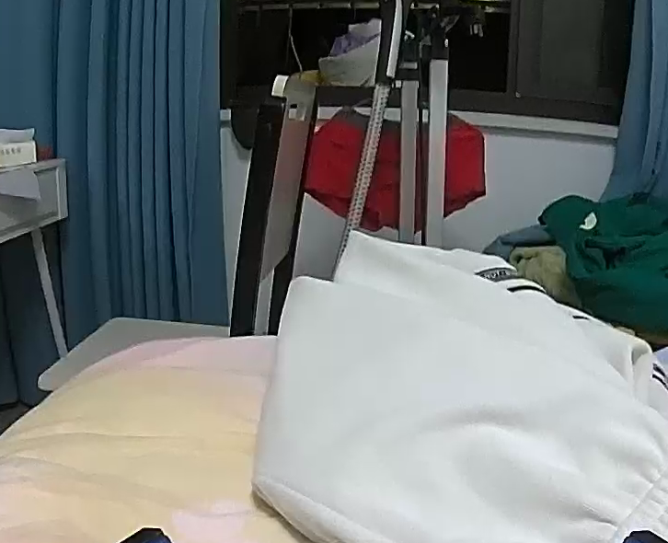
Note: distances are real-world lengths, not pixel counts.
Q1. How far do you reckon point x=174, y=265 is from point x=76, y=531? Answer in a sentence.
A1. Measured point to point, point x=174, y=265 and point x=76, y=531 are 1.76 m apart.

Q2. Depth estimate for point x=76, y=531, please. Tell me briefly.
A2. Point x=76, y=531 has a depth from the camera of 0.40 m.

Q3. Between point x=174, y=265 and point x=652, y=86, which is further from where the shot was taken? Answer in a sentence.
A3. In terms of distance to the camera, between point x=652, y=86 and point x=174, y=265 the larger belongs to point x=174, y=265.

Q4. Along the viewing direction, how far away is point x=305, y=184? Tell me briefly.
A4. The camera is separated from point x=305, y=184 by 1.58 m.

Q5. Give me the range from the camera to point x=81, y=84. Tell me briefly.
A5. The depth of point x=81, y=84 is 2.11 m.

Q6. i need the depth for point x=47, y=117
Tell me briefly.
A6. Point x=47, y=117 has a depth from the camera of 2.16 m.

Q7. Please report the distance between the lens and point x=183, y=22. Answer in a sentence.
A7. From the viewpoint of this photo, point x=183, y=22 is 2.00 m away.

